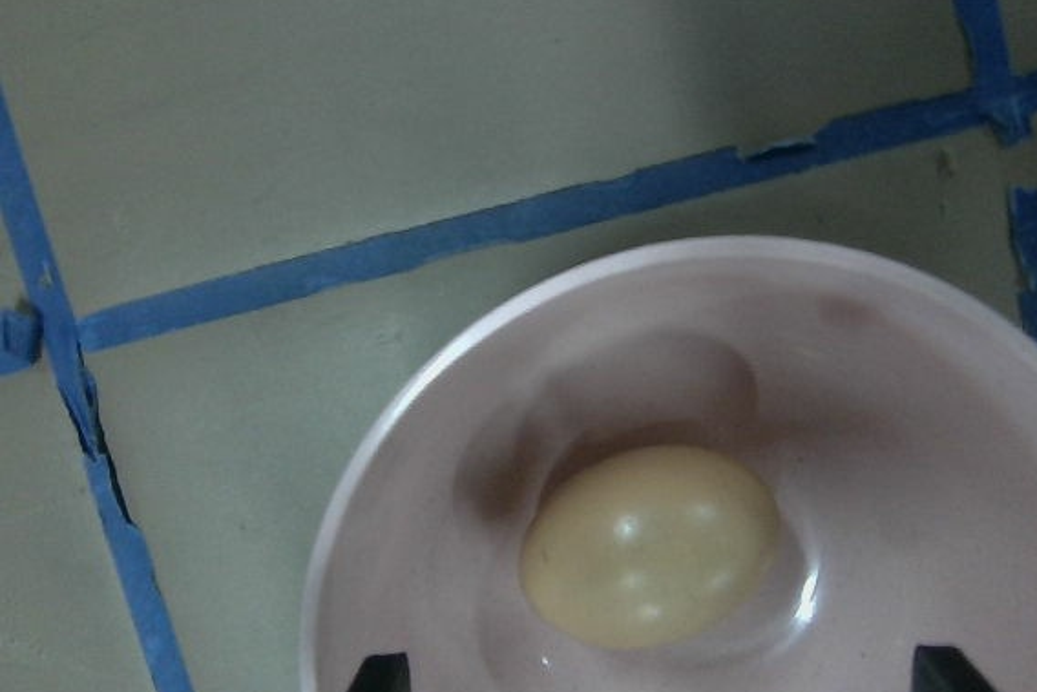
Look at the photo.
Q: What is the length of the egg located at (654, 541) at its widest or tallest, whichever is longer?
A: 58 mm
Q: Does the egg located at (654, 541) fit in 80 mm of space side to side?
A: yep
